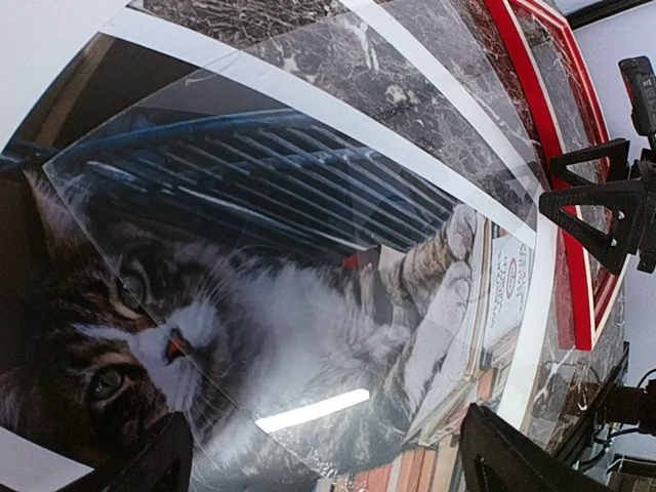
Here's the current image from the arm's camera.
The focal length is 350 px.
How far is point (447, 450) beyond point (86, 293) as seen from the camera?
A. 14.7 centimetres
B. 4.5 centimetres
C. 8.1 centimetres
C. 8.1 centimetres
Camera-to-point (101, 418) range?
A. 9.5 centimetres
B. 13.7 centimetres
A. 9.5 centimetres
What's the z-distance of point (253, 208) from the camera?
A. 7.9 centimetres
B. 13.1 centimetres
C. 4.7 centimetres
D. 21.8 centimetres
B. 13.1 centimetres
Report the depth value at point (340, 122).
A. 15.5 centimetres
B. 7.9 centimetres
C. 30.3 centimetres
A. 15.5 centimetres
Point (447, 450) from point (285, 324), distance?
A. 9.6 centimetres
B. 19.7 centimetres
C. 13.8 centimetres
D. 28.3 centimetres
C. 13.8 centimetres
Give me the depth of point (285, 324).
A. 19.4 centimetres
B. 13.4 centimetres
B. 13.4 centimetres
